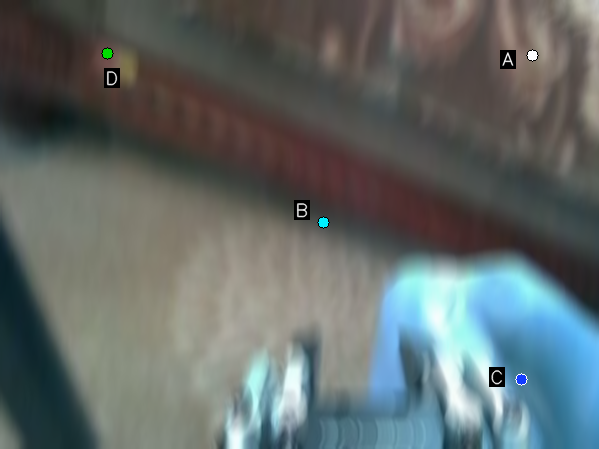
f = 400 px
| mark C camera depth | 32.0 cm. |
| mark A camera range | 55.1 cm. |
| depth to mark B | 82.6 cm. |
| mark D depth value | 61.2 cm. |
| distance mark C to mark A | 39.7 cm. |
